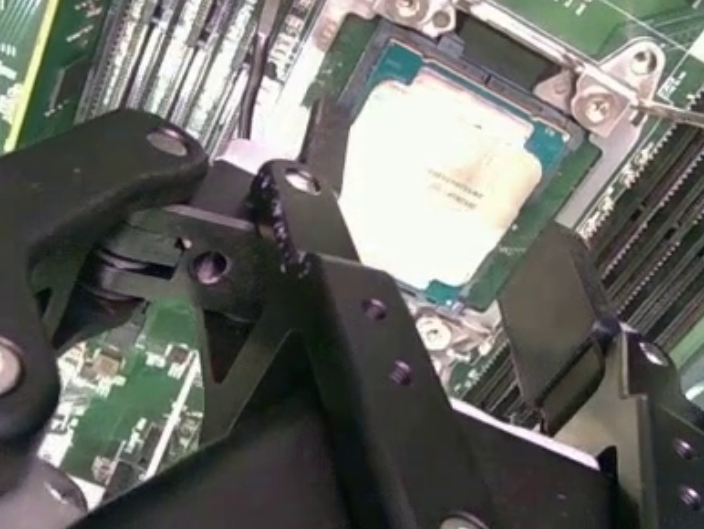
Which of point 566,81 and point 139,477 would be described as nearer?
point 566,81

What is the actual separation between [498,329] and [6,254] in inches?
5.55

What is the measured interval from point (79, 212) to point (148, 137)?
2.3cm

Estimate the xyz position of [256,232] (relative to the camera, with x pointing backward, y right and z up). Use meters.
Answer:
(-0.111, -0.014, 0.005)

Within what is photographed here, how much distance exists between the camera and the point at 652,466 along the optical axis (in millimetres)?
88

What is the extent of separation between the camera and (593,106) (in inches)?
6.08

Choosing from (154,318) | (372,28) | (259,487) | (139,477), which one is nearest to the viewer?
(259,487)

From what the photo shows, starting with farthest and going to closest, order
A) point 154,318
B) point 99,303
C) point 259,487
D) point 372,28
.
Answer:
point 154,318 > point 372,28 > point 99,303 > point 259,487

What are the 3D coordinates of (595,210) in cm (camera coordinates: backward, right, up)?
(-17.3, 6.0, 1.3)

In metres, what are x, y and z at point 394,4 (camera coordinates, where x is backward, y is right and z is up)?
(-0.145, 0.009, 0.053)

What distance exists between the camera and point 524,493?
0.083 metres

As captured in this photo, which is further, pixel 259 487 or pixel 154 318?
pixel 154 318

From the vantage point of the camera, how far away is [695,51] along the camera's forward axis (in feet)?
0.496

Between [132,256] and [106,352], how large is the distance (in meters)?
0.111

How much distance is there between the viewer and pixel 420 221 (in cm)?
16.9

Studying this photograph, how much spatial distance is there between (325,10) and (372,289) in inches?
3.31

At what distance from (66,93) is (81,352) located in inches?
3.38

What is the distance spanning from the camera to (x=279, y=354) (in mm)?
96

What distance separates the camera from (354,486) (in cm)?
7.1

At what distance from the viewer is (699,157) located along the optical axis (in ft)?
0.538

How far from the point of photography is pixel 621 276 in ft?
0.591

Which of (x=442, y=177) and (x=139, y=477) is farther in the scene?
(x=139, y=477)

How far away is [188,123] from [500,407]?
0.114 meters
